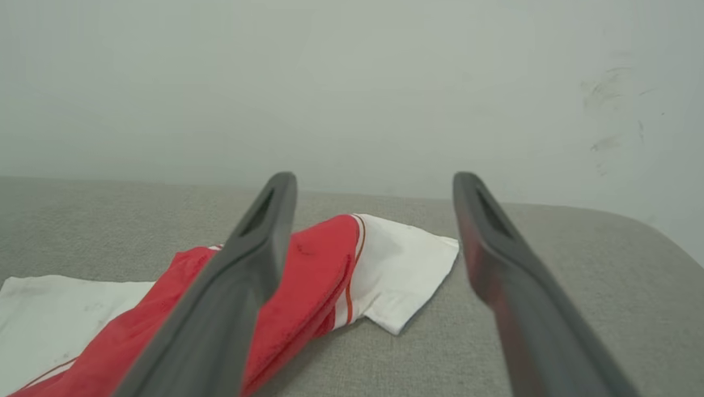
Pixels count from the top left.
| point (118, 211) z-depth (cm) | 45.3 |
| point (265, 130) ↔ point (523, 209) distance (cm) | 43.1 |
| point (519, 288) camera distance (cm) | 7.5 |
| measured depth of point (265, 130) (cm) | 68.0 |
